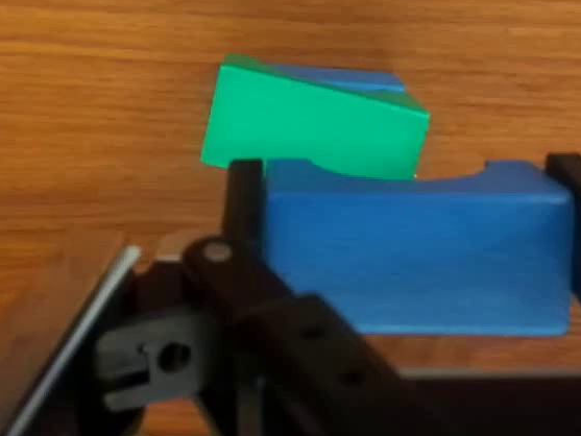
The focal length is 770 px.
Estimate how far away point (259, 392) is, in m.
0.099
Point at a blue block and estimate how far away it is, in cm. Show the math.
Location: (433, 257)
Opposite edges: (417, 334), (418, 182)
Span in pixels = √((418 − 417)² + (334 − 182)²) = 152 px
Real span ≈ 2.9 cm
Distance from the camera = focal length × real span / span in pixels = 770 × 2.9 / 152 = 14.7 cm
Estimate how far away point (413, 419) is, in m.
0.077
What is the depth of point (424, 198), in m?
0.144
